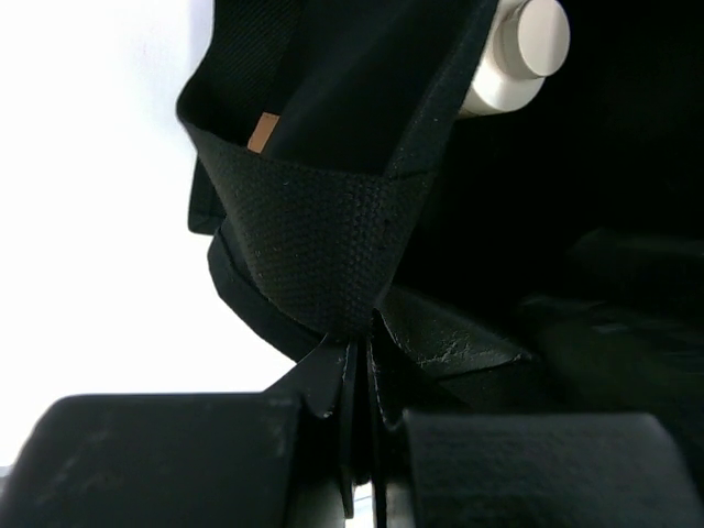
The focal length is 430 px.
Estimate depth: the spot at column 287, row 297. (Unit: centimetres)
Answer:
About 11.0 cm
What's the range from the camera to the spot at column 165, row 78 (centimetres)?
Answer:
About 27.7 cm
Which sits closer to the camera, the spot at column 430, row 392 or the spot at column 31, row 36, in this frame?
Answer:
The spot at column 430, row 392
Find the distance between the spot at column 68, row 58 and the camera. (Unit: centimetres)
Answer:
About 25.2 cm
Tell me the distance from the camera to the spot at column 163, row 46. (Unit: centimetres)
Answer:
About 27.3 cm
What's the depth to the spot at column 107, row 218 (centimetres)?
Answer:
About 27.8 cm
